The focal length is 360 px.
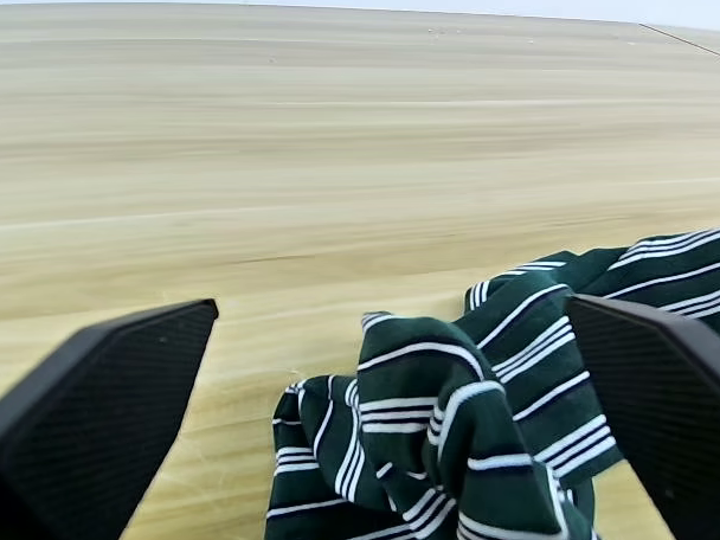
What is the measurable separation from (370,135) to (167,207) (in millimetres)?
172

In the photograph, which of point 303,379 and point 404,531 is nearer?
point 404,531

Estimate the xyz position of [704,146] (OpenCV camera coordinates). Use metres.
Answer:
(0.327, -0.117, 0.340)

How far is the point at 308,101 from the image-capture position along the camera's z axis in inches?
13.91

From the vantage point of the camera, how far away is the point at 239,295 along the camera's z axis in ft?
0.614

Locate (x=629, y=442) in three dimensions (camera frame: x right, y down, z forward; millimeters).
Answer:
(51, 33, 65)

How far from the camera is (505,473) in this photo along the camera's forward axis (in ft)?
0.201

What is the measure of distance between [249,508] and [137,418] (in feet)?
0.263

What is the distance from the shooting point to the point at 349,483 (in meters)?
0.116

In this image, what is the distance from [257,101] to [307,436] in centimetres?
31.4

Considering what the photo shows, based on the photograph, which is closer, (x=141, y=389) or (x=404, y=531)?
(x=141, y=389)

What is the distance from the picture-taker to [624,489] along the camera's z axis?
0.129 m

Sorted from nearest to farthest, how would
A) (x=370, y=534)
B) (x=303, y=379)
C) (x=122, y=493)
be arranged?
(x=122, y=493)
(x=370, y=534)
(x=303, y=379)

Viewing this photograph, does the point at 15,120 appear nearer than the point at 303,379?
No

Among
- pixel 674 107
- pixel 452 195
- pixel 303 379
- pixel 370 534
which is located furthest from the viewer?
pixel 674 107

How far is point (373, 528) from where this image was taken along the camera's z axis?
111 millimetres

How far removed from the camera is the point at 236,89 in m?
0.359

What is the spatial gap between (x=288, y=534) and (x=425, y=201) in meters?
0.209

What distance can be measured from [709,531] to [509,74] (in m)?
0.494

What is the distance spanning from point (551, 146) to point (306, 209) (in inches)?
9.00

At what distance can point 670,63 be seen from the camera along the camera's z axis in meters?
0.521

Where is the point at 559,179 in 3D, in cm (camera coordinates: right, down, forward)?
(15.6, -7.0, 28.3)

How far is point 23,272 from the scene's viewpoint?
0.615 feet
